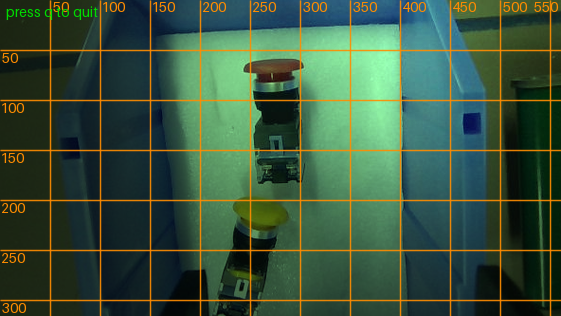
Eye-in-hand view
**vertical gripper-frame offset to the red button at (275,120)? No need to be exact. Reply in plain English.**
Viewed through the wrist-mounted camera, the red button at (275,120) is displaced vertically from the gripper's boresight by 4cm up.

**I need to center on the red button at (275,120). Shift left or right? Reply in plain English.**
Compared with the jaws, the red button at (275,120) is off to the left.

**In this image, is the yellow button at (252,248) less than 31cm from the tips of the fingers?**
Yes

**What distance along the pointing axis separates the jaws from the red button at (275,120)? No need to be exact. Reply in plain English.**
Along the tool axis, the red button at (275,120) sits beyond the tool tip by 13cm.

